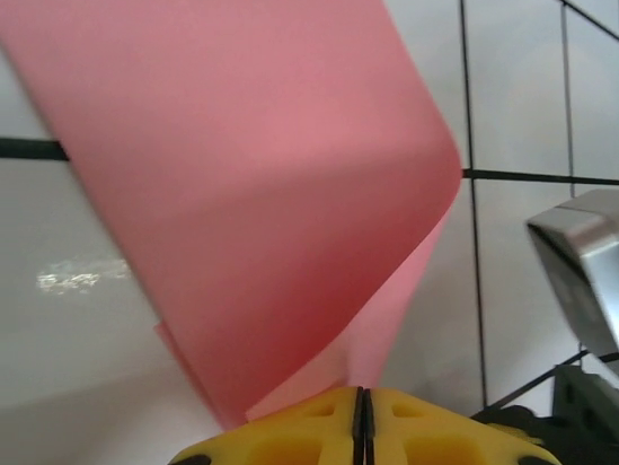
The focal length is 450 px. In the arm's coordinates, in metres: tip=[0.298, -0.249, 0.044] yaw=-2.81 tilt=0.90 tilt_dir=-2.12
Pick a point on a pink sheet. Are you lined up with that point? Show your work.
Pink sheet: at (246, 121)
Going straight down, the gripper lands at: (279, 380)
Offset right in the picture ≈ -0.009 m
Offset up in the picture ≈ 0.068 m
Picture right, in the arm's axes = (cos(yaw), sin(yaw)) = (cos(-2.81), sin(-2.81)) = (-0.946, -0.326)
Picture up, in the arm's axes = (-sin(yaw), cos(yaw)) = (0.326, -0.946)
Move = offset right × picture right + offset up × picture up = -0.009 × (-0.946, -0.326) + 0.068 × (0.326, -0.946) = (0.031, -0.061) m
Target = tip + move = (0.298, -0.249) + (0.031, -0.061) = (0.329, -0.310) m
Distance to move = √(0.031² + (-0.061)²) = 0.068 m
Lined up (within 0.02 m)? 0.068 ≥ 0.02, so no
